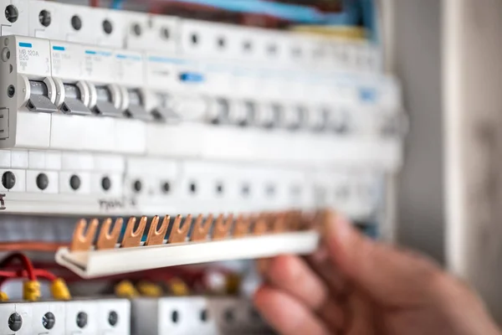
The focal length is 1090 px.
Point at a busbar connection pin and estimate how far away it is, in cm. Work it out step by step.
Pixel: (83, 238)
Edge pixels: (74, 250), (94, 219)
Apparent size = √((94 − 74)² + (250 − 219)²) = 37 px
True size ≈ 1.9 cm
Distance from the camera = focal length × true size ÷ apparent size = 1090 × 1.9 ÷ 37 = 56.0 cm
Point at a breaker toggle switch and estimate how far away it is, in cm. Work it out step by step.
Pixel: (41, 96)
Edge pixels: (38, 80), (43, 112)
Apparent size = √((43 − 38)² + (112 − 80)²) = 32 px
True size ≈ 1.7 cm
Distance from the camera = focal length × true size ÷ apparent size = 1090 × 1.7 ÷ 32 = 57.9 cm
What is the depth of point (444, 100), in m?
0.77
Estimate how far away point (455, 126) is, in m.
0.78
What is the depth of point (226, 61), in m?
0.68
